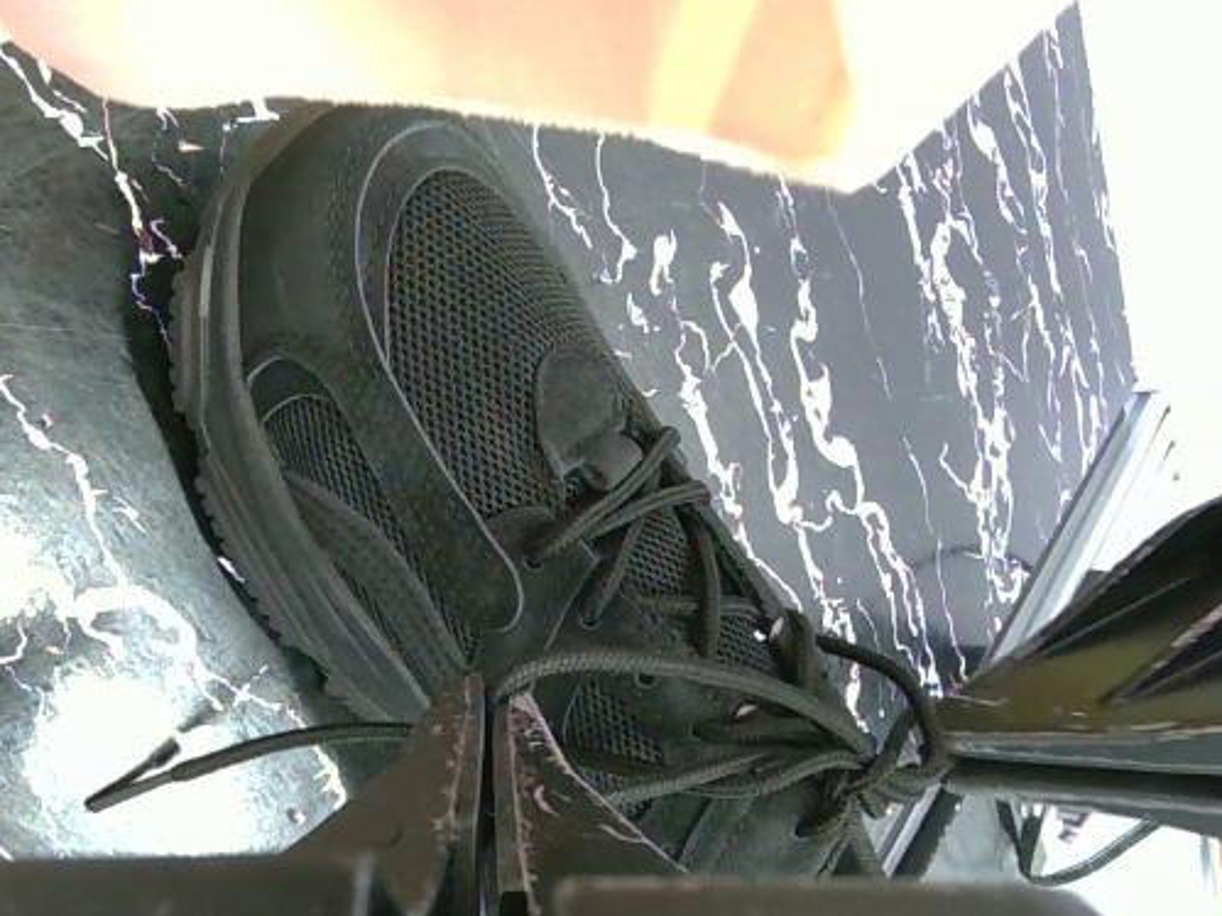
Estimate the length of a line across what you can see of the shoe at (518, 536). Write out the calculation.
Physical size ≈ 9.8 cm
Edge pixels: (329, 689), (659, 424)
Size in pixels = √((659 − 329)² + (689 − 424)²) = 423 px
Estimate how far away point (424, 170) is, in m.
0.175
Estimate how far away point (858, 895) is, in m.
0.034
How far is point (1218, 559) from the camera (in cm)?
20.4
